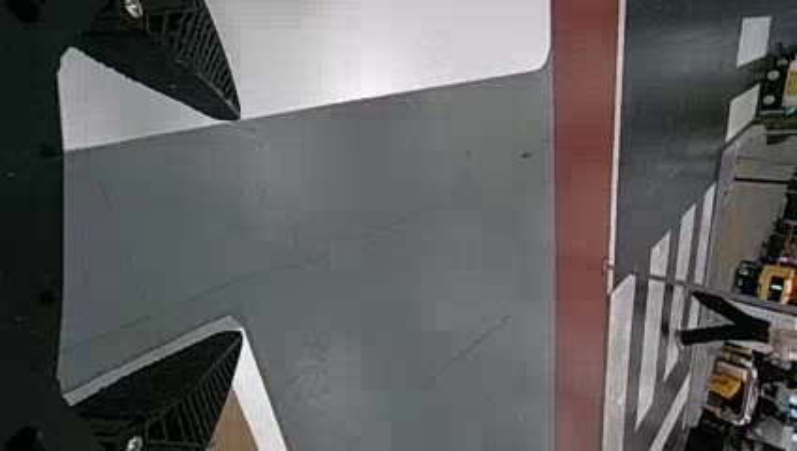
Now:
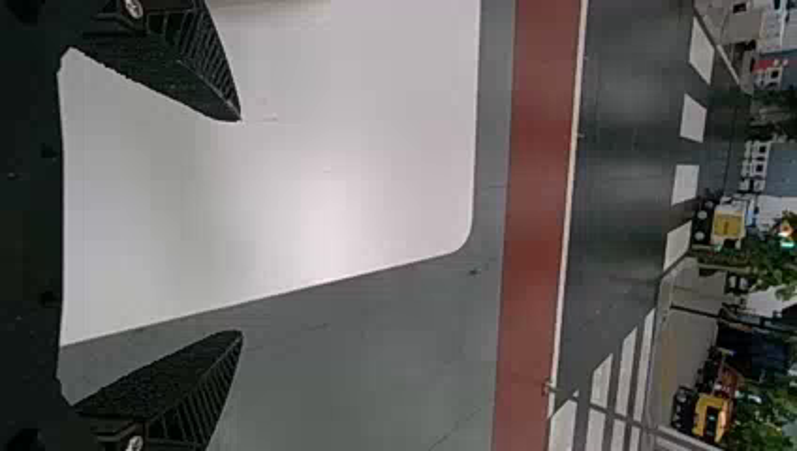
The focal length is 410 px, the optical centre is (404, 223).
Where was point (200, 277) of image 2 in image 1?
[349, 68]
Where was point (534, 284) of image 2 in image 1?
[588, 163]
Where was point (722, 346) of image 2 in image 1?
[790, 218]
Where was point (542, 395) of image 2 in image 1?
[601, 275]
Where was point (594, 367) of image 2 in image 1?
[653, 244]
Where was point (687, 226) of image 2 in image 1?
[753, 91]
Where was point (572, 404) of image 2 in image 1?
[631, 279]
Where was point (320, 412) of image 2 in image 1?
[401, 290]
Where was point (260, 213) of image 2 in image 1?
[383, 15]
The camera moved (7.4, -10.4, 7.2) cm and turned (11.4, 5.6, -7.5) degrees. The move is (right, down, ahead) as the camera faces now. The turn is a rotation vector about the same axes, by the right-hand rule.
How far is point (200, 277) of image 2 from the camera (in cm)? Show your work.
Same point in image 1: (349, 68)
Lens distortion: small
Without the rotation = (349, 68) rotated by (-11.4, -5.6, 7.5) degrees = (327, 146)
Shift in y = 146 - 277 = -131 px
Pixels from centre = 146 - 223 = -77 px
Depth = (focal length * move down - pixels from centre * move ahead) / shift = (410 * (-10.4) - (-77) * 7.2) / (-131) = (-4264 - (-554.4)) / (-131) = -3709.6 / (-131) = 28.3 cm
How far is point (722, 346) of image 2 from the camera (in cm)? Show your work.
Same point in image 1: (790, 218)
Lens distortion: small
Without the rotation = (790, 218) rotated by (-11.4, -5.6, 7.5) degrees = (722, 343)
Shift in y = 343 - 346 = -3 px, too small to triangulate
Estimated depth ≈ 1092.7 cm
